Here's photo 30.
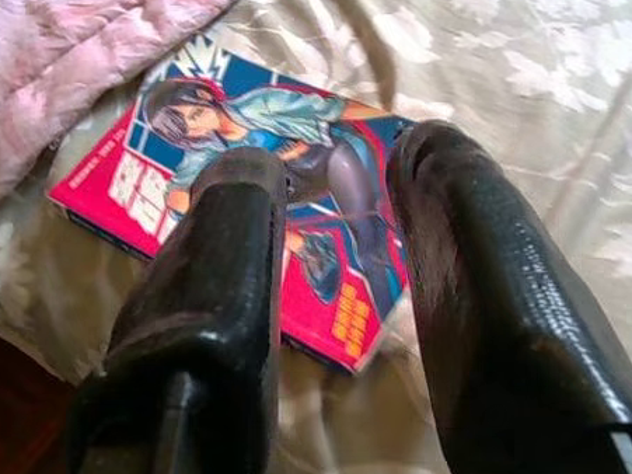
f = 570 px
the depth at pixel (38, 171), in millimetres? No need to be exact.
368
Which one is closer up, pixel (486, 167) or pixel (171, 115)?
pixel (486, 167)
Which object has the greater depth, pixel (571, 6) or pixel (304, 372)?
pixel (571, 6)
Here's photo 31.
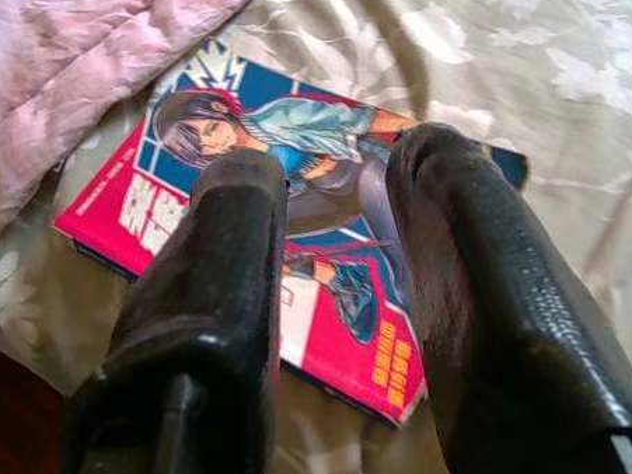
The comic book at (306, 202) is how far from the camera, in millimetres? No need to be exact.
303
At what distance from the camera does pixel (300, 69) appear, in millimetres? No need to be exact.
366
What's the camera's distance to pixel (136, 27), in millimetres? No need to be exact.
369
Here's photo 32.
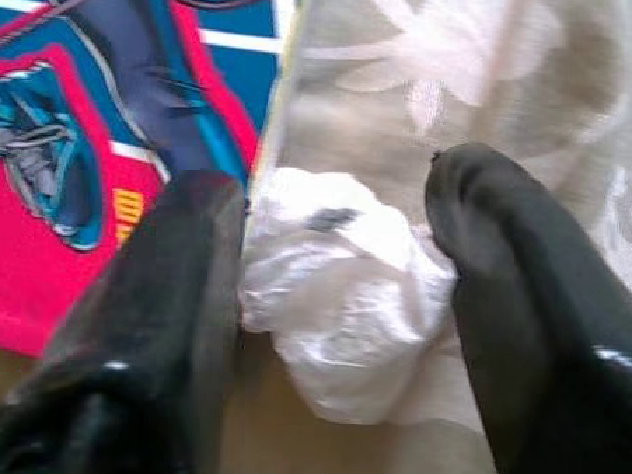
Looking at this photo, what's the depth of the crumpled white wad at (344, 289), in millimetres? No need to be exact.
96
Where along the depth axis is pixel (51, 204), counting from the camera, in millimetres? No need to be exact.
122
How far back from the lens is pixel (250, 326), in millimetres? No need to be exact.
105
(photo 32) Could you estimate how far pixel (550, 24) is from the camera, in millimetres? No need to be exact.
120
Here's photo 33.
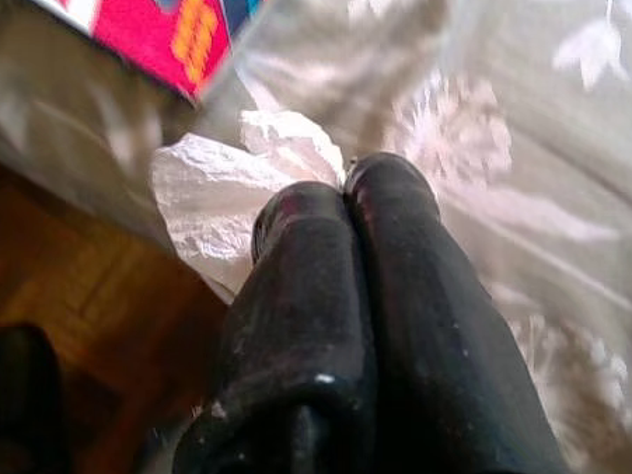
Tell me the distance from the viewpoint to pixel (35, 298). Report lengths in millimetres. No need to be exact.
668
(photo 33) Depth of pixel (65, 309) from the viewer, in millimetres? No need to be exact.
667
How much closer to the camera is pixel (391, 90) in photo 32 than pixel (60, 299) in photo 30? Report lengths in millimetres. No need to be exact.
219
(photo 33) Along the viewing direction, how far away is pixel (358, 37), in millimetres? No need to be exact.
242
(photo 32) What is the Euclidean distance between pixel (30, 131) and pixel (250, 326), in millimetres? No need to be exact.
66
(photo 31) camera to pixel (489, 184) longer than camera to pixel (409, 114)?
No.
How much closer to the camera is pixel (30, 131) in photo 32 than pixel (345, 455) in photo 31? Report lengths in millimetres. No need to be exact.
130
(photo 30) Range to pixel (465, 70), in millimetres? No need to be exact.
389
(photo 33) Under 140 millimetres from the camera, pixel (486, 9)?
No.
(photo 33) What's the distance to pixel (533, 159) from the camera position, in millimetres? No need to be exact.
246
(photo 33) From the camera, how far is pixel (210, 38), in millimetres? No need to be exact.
228
